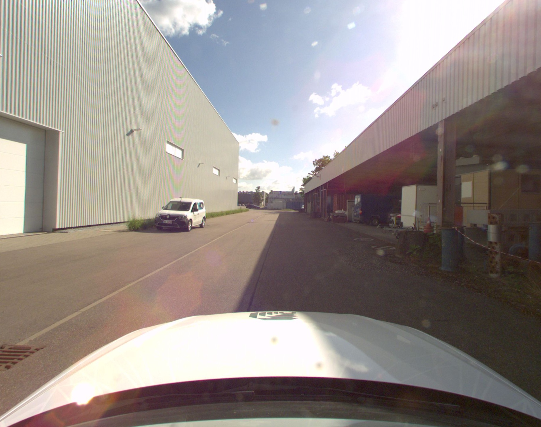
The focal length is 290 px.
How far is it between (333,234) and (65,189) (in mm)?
12826

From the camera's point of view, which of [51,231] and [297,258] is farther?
[51,231]

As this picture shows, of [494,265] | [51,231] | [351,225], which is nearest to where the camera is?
[494,265]

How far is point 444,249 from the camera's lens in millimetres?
6624

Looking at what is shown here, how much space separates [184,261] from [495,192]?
9.72m

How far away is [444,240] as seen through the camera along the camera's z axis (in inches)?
261

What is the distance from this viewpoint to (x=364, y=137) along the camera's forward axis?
15.8 m

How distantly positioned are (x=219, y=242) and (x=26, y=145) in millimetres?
8747

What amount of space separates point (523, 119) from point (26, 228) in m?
21.0

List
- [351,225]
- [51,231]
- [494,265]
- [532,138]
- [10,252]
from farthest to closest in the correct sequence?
[351,225], [532,138], [51,231], [10,252], [494,265]

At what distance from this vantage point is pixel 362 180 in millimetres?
37989

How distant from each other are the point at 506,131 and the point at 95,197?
2039 cm

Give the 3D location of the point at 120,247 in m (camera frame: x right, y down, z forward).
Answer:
(-5.15, 1.14, 9.86)

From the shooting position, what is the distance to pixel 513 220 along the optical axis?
679 centimetres

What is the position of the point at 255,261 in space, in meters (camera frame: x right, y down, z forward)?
(-0.43, 1.29, 7.88)

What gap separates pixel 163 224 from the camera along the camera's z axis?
14931 mm

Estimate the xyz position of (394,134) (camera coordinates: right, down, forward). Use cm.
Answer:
(498, -315, 1149)

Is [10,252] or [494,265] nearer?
[494,265]

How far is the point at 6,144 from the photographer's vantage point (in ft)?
35.0

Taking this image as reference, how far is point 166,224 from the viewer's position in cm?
1489

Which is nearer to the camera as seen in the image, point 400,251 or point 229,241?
point 400,251

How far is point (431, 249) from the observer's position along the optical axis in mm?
7818

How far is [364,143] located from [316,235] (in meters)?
5.90
